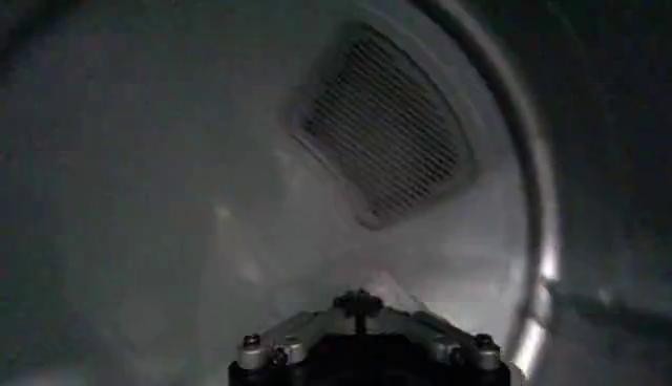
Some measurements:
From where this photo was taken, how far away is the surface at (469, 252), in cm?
24.4 cm or so.
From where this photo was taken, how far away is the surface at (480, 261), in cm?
24.4 cm or so.
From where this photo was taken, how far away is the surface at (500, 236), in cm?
24.2 cm or so.
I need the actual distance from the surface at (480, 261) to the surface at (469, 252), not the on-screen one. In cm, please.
Somewhere around 1.0 cm.
